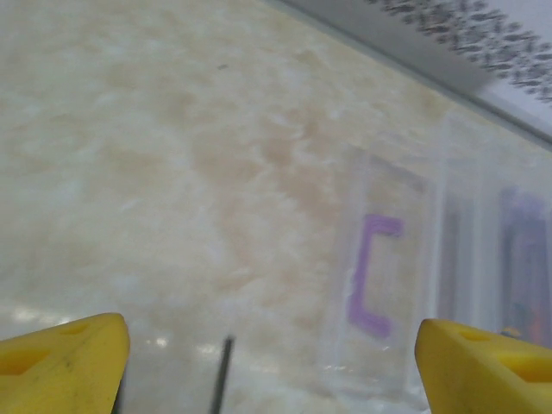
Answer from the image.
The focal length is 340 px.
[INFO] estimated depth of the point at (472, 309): 15.9 in
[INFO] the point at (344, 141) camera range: 16.1 in
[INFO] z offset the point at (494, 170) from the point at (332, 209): 4.8 in
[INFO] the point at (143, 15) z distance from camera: 14.1 in
